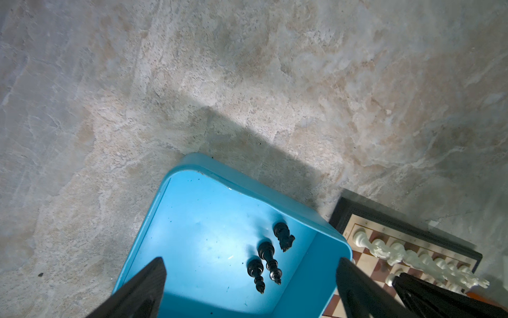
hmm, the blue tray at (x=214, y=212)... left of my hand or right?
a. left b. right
a
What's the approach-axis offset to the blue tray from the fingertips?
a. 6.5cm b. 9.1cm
b
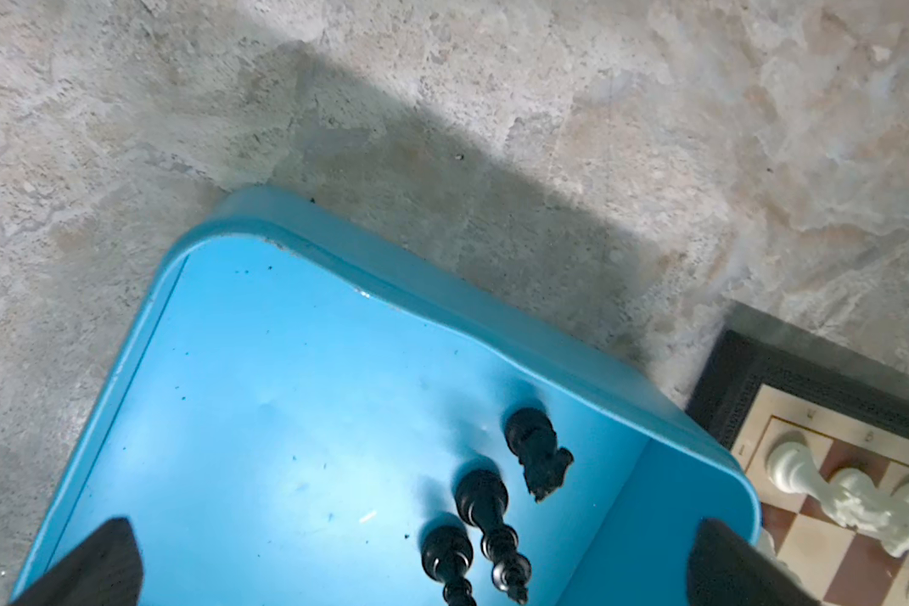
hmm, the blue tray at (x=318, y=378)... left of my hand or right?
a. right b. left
b
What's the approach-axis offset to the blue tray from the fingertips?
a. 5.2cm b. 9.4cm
b
